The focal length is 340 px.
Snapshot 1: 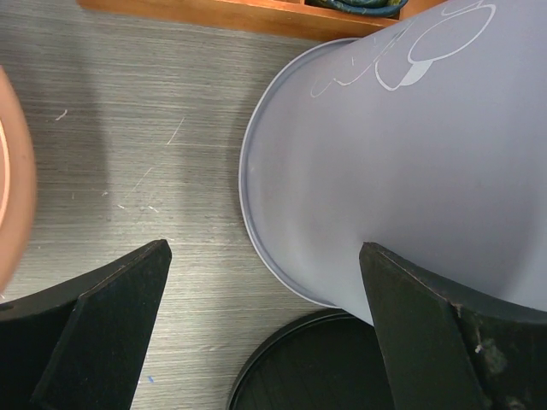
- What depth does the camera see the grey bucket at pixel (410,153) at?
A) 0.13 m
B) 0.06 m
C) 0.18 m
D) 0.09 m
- A
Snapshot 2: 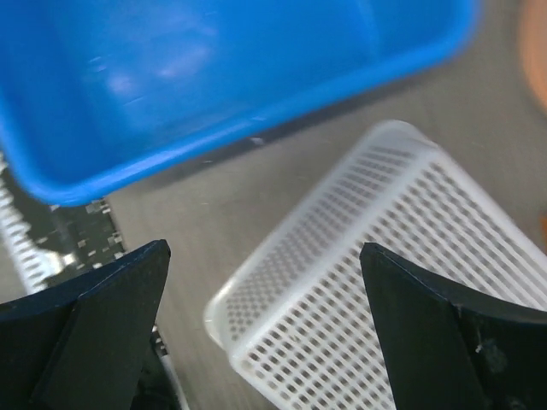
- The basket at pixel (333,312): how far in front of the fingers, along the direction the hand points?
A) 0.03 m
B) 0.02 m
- A
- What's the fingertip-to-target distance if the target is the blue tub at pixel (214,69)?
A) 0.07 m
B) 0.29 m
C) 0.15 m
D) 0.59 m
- B
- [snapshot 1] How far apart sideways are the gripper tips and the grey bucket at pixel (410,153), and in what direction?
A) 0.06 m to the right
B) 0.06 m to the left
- A
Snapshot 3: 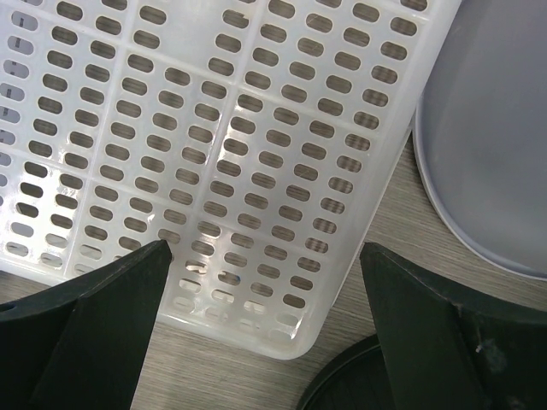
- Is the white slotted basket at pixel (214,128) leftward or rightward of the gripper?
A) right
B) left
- B
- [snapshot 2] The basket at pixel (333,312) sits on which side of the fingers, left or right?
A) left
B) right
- B
